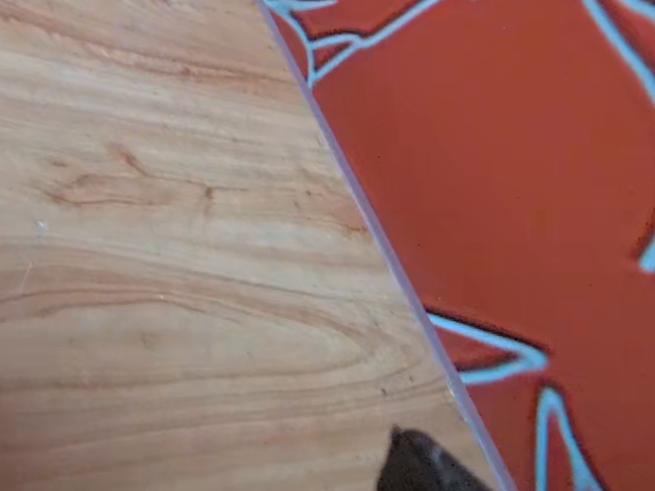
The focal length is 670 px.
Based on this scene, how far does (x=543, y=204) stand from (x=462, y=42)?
0.095 meters

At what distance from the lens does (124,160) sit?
26.7cm

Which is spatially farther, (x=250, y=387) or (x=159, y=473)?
(x=250, y=387)

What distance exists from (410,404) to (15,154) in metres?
0.186

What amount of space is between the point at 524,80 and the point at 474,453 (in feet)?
0.612

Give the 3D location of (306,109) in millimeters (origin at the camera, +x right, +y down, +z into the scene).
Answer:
(-11, -70, 392)

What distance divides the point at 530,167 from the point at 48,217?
0.897 feet

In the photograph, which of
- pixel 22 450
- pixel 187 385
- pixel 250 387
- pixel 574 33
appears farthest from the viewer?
pixel 574 33

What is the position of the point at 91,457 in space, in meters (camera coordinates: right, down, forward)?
(-0.067, 0.058, 0.198)

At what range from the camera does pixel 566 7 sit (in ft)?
1.326

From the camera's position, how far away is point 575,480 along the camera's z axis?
16.05 inches

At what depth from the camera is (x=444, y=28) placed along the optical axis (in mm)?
442

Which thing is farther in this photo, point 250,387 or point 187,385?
point 250,387

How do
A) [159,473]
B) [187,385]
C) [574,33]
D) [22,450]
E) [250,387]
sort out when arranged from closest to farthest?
[22,450] < [159,473] < [187,385] < [250,387] < [574,33]

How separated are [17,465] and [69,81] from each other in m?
0.149

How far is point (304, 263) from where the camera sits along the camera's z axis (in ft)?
1.041

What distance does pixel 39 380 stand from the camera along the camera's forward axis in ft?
0.641

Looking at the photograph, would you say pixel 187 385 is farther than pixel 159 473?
Yes

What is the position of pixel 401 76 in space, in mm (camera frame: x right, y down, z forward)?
(44, -101, 460)

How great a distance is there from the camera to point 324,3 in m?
0.497

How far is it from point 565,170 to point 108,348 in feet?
0.882

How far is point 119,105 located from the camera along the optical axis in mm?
281

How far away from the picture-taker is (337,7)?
489 millimetres
